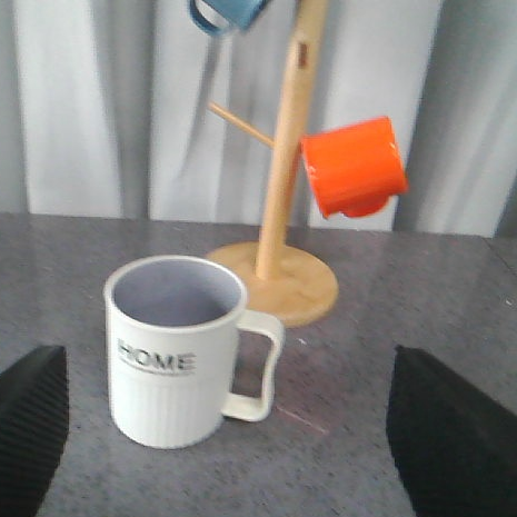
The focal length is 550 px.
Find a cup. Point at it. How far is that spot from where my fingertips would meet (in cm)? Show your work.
Where the fingertips would meet: pixel (242, 404), depth ≈ 11.7 cm
Cup: pixel (177, 314), depth ≈ 37.6 cm
Forward = object depth - fingertip depth = 37.6 - 11.7 = 25.9 cm
Right of the fingertips ≈ -3.8 cm
Down from the fingertips ≈ 0.9 cm
Straight-line distance = √(forward² + right² + down²) = √(25.9² + (-3.8)² + 0.9²) = 26.2 cm
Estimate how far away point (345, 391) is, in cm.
40.1
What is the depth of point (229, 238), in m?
0.59
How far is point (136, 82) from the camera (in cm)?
56.9
